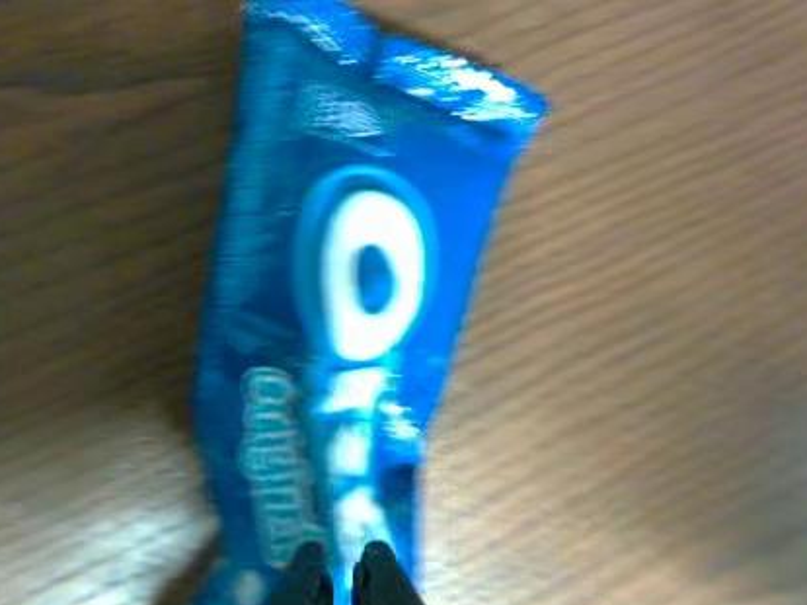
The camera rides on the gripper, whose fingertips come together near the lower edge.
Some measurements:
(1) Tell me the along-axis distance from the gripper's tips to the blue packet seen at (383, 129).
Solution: around 4 cm
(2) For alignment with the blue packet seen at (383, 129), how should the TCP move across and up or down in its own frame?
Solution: right 1 cm and up 6 cm
